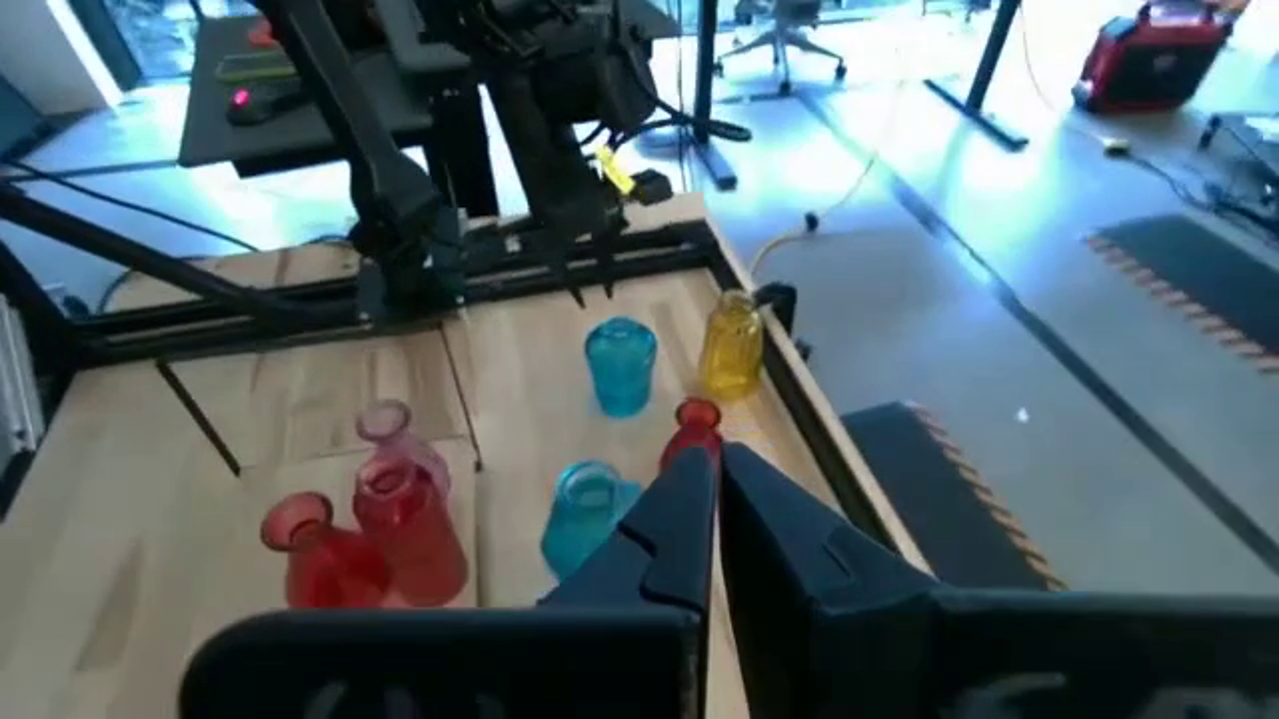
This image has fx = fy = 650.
Q1. If the yellow vase at (x=730, y=362) were pushed toward the right edge of the photo, would it get horizontally farther from the red vase at (x=402, y=502)?
A1. yes

Q2. Which way should the wrist shift in the image, right or left, to go from hovering above the red vase at (x=402, y=502) to hovering above the yellow vase at (x=730, y=362)?
A2. right

